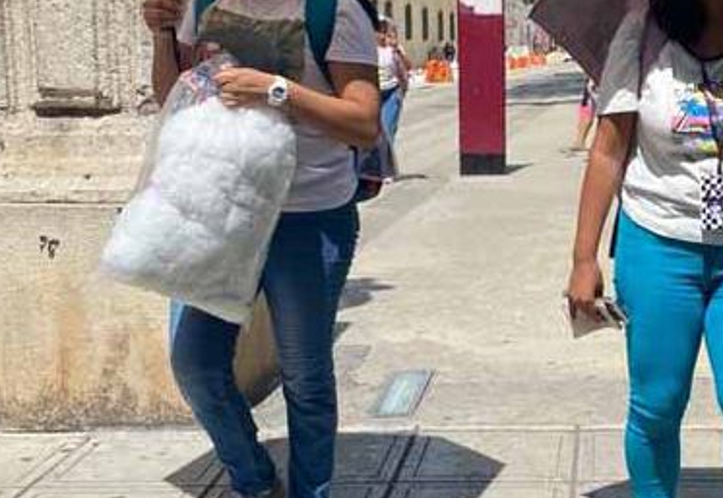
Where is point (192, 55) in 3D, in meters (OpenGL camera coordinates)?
(-0.49, 0.57, -3.50)

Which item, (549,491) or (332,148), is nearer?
(332,148)

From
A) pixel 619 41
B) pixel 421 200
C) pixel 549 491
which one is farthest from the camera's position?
pixel 421 200

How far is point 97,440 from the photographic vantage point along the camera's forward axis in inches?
181

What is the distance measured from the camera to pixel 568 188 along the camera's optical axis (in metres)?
11.7

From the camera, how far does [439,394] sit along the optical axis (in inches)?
200

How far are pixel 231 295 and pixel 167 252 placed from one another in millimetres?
213

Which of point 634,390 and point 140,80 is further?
point 140,80

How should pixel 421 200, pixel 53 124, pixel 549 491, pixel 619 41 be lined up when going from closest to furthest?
pixel 619 41 → pixel 549 491 → pixel 53 124 → pixel 421 200

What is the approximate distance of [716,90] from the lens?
2919 millimetres

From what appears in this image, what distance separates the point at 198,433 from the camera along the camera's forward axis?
15.1 ft

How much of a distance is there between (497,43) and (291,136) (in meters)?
9.83

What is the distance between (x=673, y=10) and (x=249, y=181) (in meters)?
1.20

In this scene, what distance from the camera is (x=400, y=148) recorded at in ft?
55.9

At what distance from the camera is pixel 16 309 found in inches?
181

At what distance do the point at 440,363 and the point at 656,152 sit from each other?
2761 mm

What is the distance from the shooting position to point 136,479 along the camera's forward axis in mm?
4212

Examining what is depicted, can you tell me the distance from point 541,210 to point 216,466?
21.4ft

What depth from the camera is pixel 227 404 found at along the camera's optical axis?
3490 mm

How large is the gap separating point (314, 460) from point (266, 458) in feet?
1.08

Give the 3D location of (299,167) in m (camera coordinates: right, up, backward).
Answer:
(-0.17, 0.23, -3.26)

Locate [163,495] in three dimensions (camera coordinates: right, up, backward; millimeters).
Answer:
(-648, -812, -4076)

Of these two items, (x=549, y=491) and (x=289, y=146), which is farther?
(x=549, y=491)
